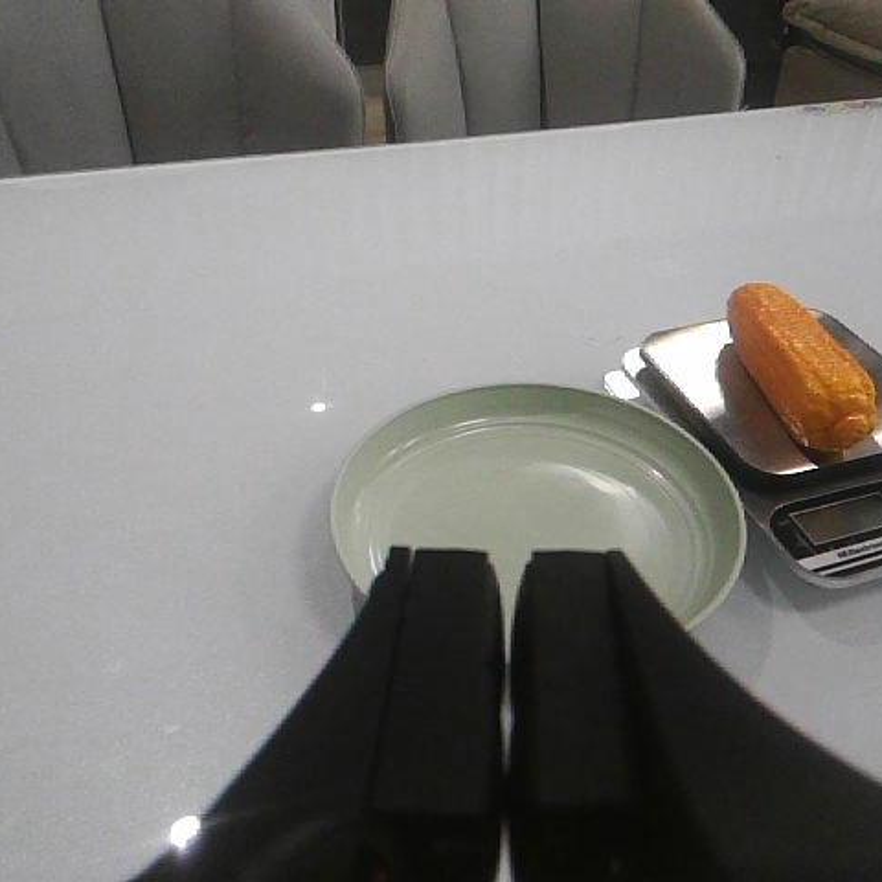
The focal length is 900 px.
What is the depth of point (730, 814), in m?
0.067
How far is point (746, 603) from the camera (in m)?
0.426
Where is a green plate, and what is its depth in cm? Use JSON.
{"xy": [508, 473], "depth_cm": 48.3}
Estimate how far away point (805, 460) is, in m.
0.456
